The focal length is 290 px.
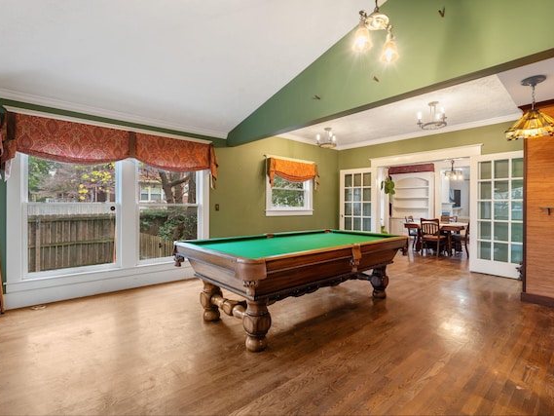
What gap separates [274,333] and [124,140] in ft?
10.3

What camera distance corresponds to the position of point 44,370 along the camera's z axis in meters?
2.08

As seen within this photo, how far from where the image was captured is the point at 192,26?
274cm

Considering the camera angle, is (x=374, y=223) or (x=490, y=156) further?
(x=374, y=223)

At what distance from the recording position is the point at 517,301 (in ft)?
10.9

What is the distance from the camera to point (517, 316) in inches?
114

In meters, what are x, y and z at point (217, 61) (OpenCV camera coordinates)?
(-0.65, -1.62, 3.21)

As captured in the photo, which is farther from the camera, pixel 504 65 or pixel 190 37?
pixel 190 37

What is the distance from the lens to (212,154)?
4682 mm

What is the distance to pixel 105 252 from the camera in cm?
403

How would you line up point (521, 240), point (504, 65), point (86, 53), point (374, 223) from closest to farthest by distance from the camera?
point (504, 65)
point (86, 53)
point (521, 240)
point (374, 223)

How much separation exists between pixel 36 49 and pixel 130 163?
160 centimetres

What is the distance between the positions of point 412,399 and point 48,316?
11.5 ft

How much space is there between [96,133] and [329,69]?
2963 mm

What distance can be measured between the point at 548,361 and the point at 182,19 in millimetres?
4062

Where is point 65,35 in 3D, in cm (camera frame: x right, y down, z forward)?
(-185, -151, 261)

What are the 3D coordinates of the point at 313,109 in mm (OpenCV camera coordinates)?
(433, -1139, 3310)

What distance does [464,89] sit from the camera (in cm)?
356

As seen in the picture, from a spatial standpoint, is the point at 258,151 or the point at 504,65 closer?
the point at 504,65

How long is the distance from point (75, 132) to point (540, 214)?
5627mm

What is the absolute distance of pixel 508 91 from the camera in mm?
3059

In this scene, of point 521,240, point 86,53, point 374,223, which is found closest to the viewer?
point 86,53

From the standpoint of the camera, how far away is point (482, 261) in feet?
15.2
